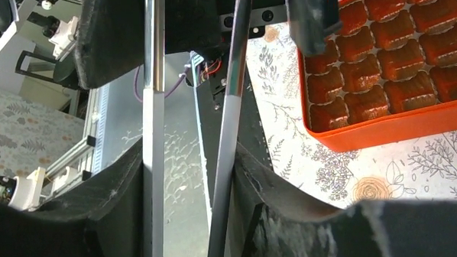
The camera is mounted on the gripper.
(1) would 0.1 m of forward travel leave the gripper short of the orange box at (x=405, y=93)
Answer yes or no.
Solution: yes
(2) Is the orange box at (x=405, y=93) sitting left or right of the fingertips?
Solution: right
